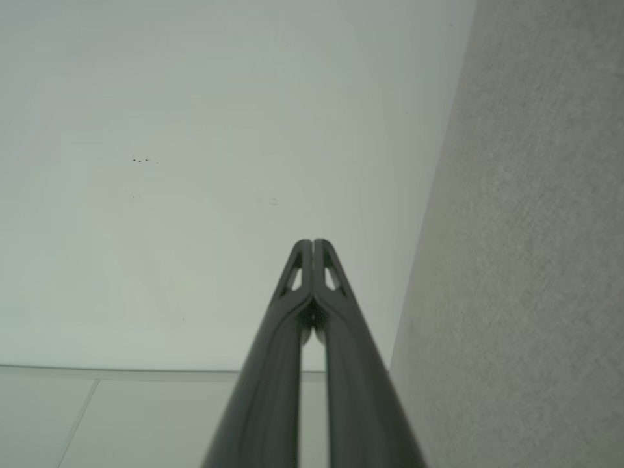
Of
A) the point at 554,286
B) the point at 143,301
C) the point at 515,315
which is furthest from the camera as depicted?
the point at 143,301

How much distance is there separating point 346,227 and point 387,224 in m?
0.08

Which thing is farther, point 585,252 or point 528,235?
point 528,235

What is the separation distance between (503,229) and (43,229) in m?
0.78

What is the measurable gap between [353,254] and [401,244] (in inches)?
4.08

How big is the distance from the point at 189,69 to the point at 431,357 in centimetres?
53.0

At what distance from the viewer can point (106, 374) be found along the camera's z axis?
81.7 centimetres

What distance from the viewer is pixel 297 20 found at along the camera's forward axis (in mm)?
455

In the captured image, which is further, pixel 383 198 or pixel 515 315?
pixel 383 198

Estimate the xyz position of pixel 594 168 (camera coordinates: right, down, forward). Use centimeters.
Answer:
(13.6, -3.2, 14.9)

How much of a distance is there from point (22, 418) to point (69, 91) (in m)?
0.75

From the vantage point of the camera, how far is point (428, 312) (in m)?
0.38

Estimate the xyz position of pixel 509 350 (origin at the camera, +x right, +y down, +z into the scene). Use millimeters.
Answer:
(136, 80, 218)

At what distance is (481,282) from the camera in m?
0.25

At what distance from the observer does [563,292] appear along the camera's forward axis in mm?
170

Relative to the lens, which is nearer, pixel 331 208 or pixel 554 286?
pixel 554 286

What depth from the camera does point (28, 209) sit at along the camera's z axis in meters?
0.60

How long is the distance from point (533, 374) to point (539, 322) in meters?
0.03

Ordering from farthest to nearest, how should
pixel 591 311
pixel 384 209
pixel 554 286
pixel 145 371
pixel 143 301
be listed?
pixel 145 371
pixel 143 301
pixel 384 209
pixel 554 286
pixel 591 311

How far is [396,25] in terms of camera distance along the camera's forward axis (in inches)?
17.97

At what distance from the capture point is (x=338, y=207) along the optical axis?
2.049 feet

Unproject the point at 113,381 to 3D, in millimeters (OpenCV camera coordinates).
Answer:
(-516, 383, 806)

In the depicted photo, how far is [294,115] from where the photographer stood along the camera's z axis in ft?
1.74
